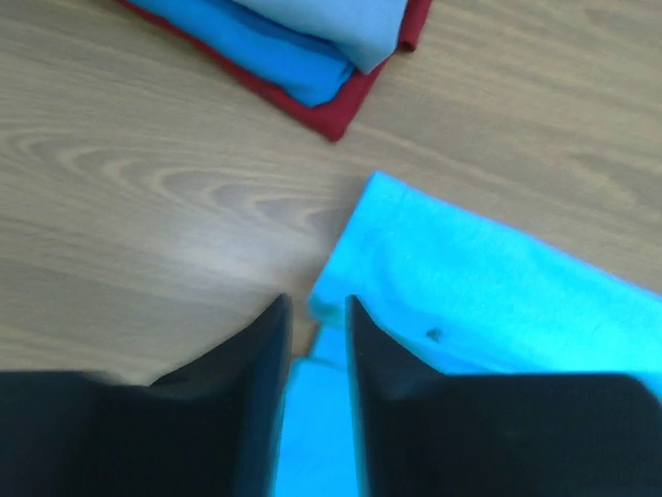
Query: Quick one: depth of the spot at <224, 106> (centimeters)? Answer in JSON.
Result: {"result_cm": 21.5}
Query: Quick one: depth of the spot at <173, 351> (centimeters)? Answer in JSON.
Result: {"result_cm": 20.2}
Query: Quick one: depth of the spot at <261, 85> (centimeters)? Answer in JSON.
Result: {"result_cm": 20.8}
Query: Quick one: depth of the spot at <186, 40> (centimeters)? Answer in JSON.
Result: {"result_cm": 21.6}
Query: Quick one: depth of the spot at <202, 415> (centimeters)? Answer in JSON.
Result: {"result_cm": 5.3}
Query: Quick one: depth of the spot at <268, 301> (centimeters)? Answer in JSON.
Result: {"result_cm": 21.0}
